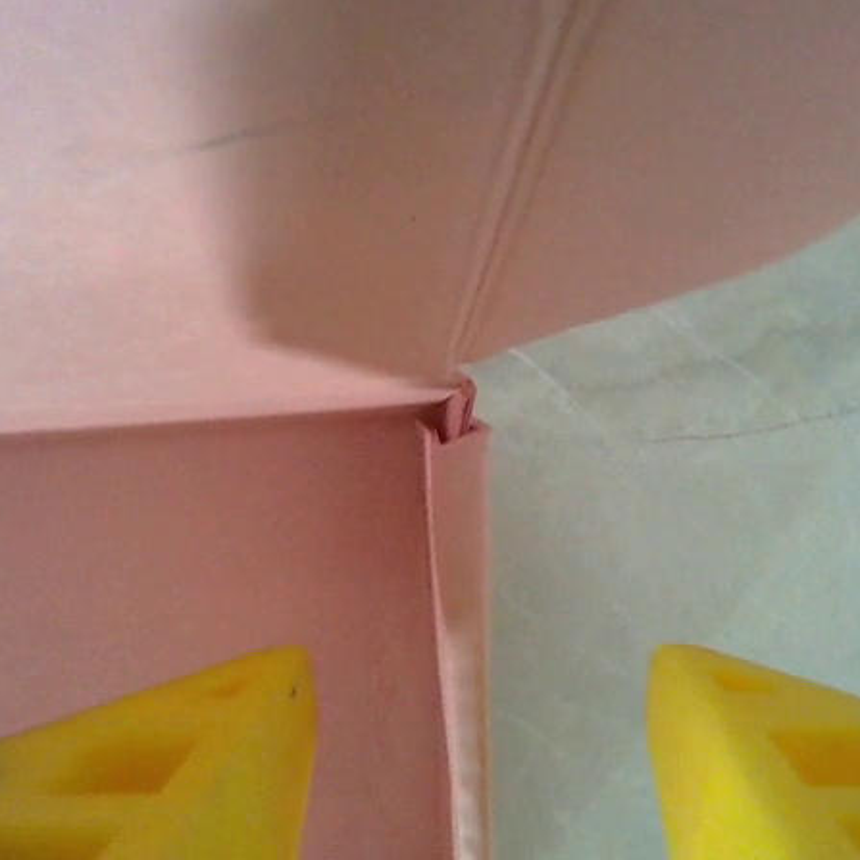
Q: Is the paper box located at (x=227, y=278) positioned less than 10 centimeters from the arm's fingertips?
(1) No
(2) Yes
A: 2
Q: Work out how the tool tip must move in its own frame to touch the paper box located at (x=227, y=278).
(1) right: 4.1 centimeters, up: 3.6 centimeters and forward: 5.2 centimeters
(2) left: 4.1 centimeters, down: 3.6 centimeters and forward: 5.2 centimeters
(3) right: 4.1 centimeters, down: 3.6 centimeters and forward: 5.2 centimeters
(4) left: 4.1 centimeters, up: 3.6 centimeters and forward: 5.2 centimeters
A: 4
